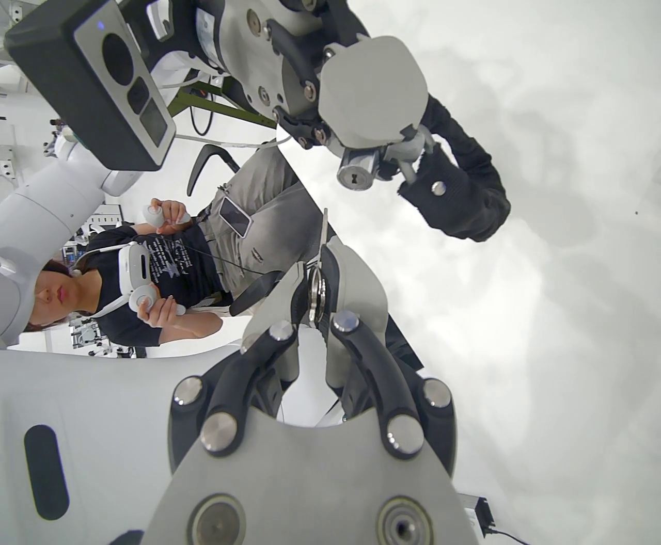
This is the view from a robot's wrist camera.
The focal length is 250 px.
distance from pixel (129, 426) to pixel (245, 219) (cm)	65.3
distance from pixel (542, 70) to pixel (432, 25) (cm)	16.3
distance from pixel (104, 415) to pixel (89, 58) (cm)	27.4
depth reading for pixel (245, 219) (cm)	79.8
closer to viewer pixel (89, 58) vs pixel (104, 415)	pixel (89, 58)
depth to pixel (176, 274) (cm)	76.0
